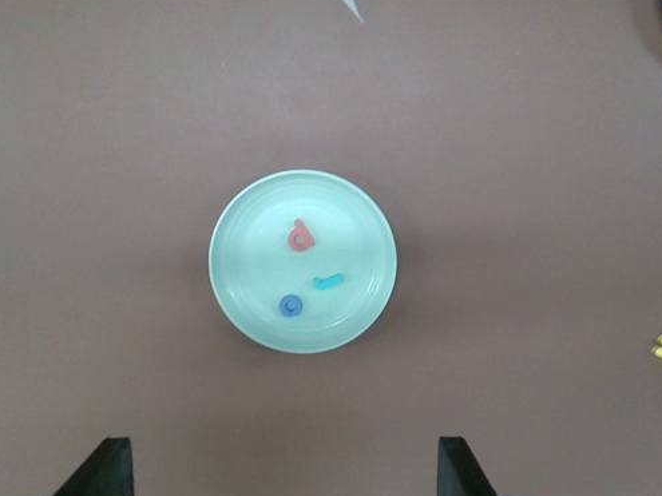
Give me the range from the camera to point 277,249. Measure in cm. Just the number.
56.2
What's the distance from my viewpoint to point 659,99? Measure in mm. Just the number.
550
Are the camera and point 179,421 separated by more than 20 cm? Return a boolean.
True
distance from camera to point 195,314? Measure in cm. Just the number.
57.8
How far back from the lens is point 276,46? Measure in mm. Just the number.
530
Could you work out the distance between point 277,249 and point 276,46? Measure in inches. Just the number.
8.3
